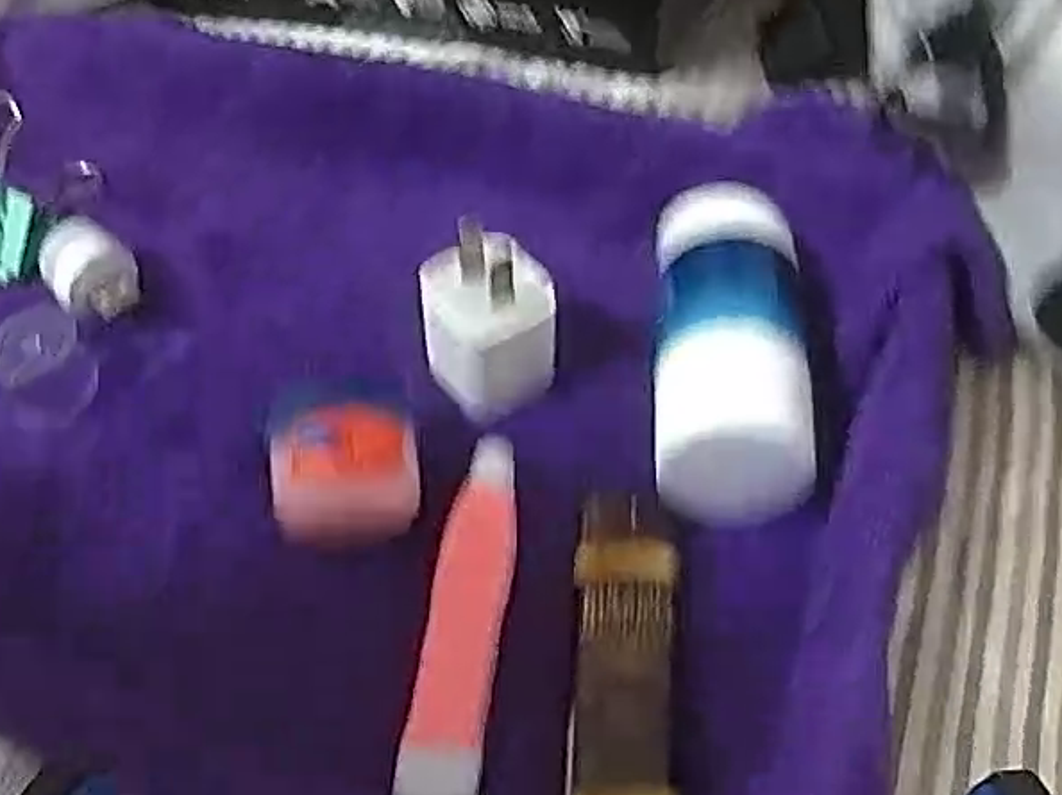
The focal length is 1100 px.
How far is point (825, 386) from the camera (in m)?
0.268
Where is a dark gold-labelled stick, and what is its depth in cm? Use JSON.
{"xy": [626, 692], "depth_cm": 21.6}
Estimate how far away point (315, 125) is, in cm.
32.0
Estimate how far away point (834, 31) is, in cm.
35.5
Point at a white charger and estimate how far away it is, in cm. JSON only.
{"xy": [487, 329], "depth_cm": 25.1}
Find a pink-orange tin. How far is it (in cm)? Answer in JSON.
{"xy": [340, 461], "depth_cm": 23.8}
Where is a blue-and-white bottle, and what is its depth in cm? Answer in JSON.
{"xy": [724, 354], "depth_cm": 23.6}
